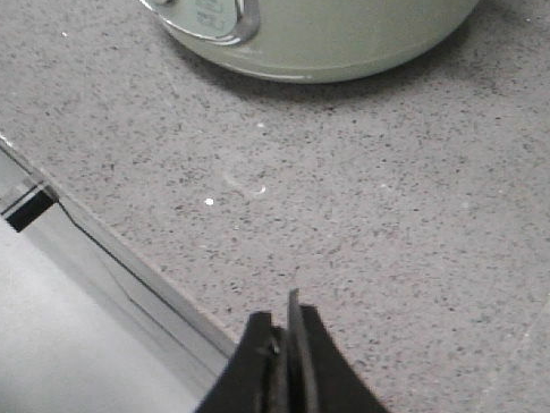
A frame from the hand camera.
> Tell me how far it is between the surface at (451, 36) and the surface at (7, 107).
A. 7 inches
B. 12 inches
B.
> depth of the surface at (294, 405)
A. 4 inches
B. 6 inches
A.
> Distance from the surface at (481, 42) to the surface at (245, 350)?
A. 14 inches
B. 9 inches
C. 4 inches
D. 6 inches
A.
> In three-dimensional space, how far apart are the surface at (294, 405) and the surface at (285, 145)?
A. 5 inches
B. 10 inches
B.
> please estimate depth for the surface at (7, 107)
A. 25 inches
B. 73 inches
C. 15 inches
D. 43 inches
C.
